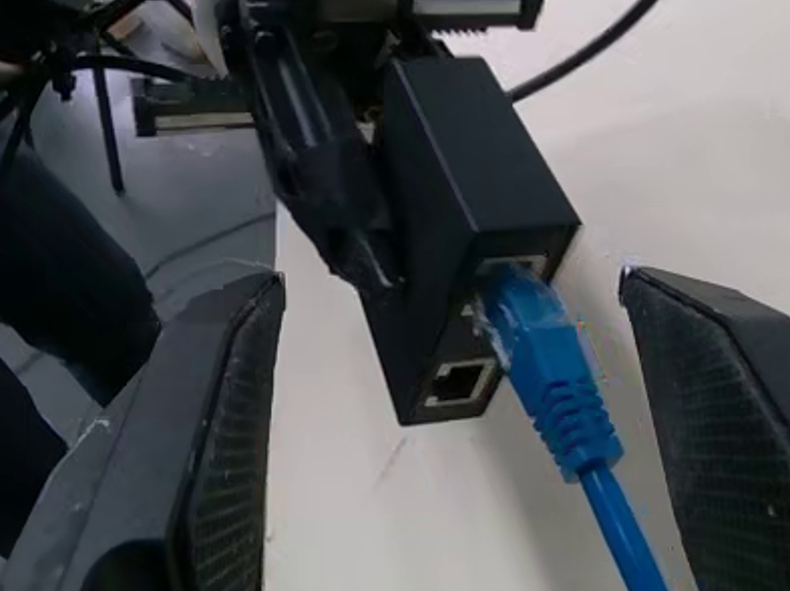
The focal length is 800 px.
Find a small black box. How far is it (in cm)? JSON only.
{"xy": [479, 200], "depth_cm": 12.5}
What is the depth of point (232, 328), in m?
0.080
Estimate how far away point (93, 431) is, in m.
0.070
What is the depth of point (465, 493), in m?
0.231
